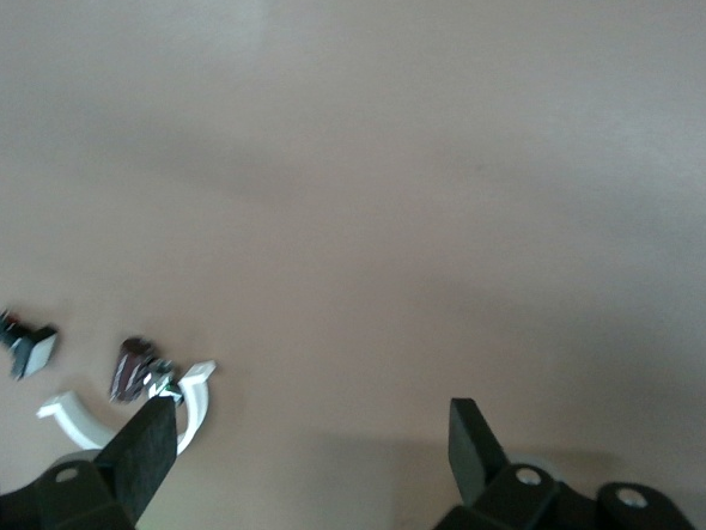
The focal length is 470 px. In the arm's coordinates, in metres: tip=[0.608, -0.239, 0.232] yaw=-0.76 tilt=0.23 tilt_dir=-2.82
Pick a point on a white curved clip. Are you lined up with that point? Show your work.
White curved clip: pixel (65, 407)
Going straight down, the gripper lands at: (360, 239)
Offset right in the image ≈ -0.307 m
Offset up in the image ≈ -0.184 m
Image right, in the arm's axes = (cos(yaw), sin(yaw)) = (cos(-0.76), sin(-0.76)) = (0.725, -0.689)
Image up, in the arm's axes = (-sin(yaw), cos(yaw)) = (0.689, 0.725)
Move = offset right × image right + offset up × image up = -0.307 × (0.725, -0.689) + (-0.184) × (0.689, 0.725) = (-0.349, 0.078) m
New position = tip + move = (0.608, -0.239) + (-0.349, 0.078) = (0.259, -0.161) m
Distance to move = √((-0.349)² + 0.078²) = 0.358 m
Lined up (within 0.02 m)? 0.358 ≥ 0.02, so no
